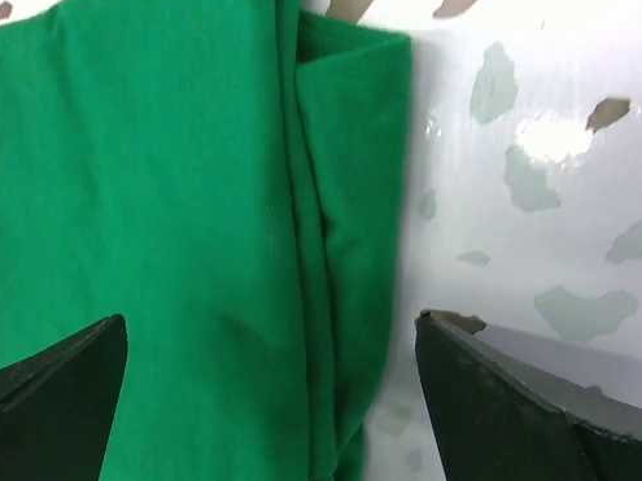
[request] Lateral offset direction of the green cloth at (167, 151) relative to the TCP: left or right?
[reply] Left.
[request] If we only count the gripper's forward direction, how far is the green cloth from the fingertips?
[reply] 56 millimetres.
